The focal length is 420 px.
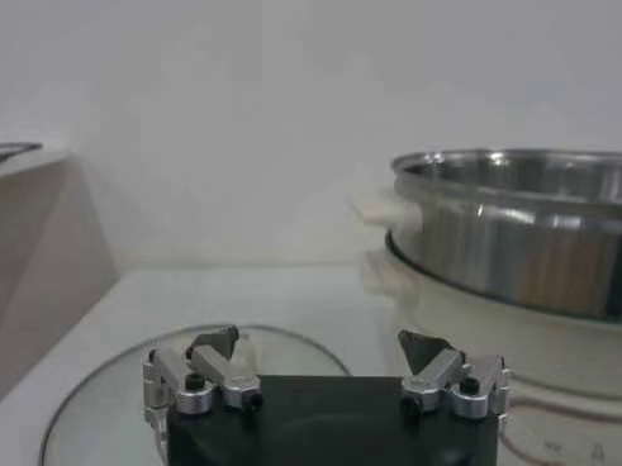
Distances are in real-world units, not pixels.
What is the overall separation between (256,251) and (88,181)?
0.994ft

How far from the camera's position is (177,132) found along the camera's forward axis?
0.663 metres

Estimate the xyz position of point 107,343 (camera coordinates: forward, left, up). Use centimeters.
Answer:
(52.1, 25.8, -14.0)

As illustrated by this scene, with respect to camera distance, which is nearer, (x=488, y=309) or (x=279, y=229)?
(x=488, y=309)

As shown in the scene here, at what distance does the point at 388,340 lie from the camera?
1.699 ft

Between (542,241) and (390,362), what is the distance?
0.267m

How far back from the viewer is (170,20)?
61.3 cm

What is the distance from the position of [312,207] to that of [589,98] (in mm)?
465

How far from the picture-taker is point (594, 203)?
237 millimetres

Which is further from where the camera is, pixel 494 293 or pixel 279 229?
pixel 279 229

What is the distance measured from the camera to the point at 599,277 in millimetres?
246

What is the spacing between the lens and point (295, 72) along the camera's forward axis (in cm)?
63.9

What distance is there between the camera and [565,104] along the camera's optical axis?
65.0 cm

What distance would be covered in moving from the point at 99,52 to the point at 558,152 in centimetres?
64.5

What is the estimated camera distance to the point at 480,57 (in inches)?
24.90

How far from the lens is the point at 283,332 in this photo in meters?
0.531

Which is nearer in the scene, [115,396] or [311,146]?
[115,396]

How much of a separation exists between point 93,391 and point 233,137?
0.411m

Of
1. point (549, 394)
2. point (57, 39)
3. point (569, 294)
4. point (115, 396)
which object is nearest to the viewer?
point (569, 294)

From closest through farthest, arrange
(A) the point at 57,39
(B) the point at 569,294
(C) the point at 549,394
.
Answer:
(B) the point at 569,294 < (C) the point at 549,394 < (A) the point at 57,39

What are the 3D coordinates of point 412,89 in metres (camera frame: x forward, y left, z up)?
(0.647, -0.157, 0.222)

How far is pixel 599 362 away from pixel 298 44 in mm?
553

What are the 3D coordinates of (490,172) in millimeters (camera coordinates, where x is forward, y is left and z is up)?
(485, -208, 70)
